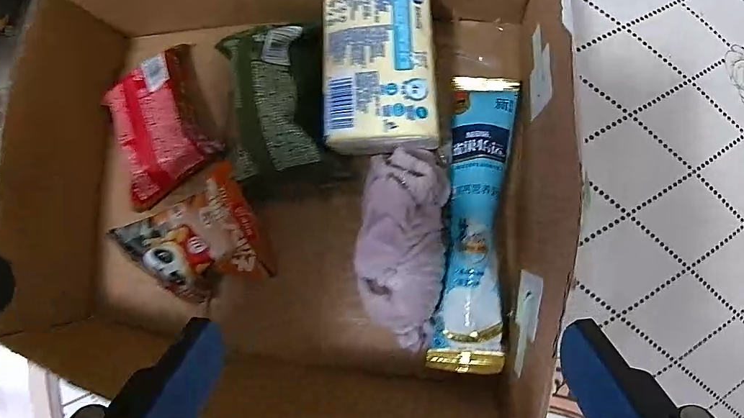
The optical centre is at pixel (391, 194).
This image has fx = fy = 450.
Locate the red pack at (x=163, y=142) in 3D relative to the camera. Output x, y, z in inches, where the axes are x right, y down, z forward.
-5.8, -1.5, 10.3
